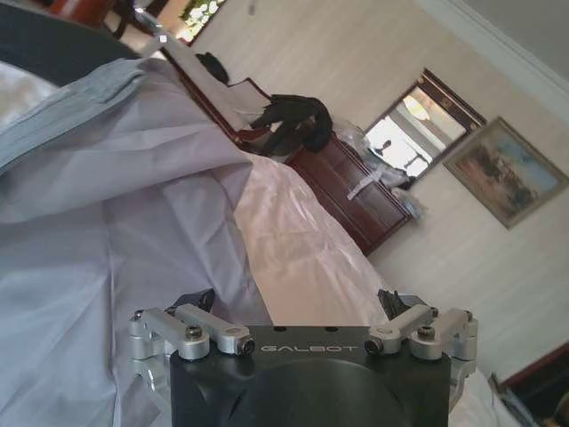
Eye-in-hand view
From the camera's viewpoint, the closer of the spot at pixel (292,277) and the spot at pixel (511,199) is the spot at pixel (292,277).
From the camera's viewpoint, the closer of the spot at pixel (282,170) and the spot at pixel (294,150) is the spot at pixel (282,170).
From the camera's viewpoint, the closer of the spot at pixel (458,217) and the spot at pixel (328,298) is the spot at pixel (328,298).
